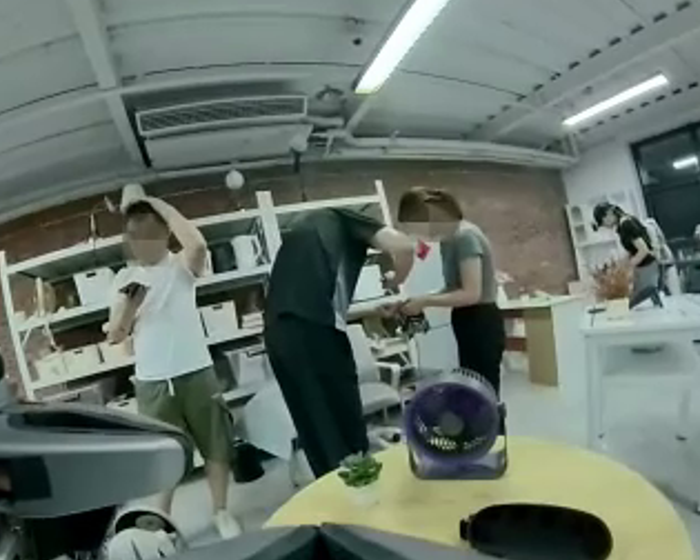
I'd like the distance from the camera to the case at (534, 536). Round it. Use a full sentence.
The distance from the camera to the case at (534, 536) is 30 cm.
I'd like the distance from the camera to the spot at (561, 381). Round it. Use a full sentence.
The distance from the camera to the spot at (561, 381) is 256 cm.
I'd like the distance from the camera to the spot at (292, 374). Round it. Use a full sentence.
The distance from the camera to the spot at (292, 374) is 107 cm.
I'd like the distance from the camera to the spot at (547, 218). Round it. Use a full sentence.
The distance from the camera to the spot at (547, 218) is 449 cm.
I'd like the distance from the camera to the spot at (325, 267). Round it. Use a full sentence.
The distance from the camera to the spot at (325, 267) is 118 cm.
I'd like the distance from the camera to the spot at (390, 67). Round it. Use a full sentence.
The distance from the camera to the spot at (390, 67) is 210 cm.
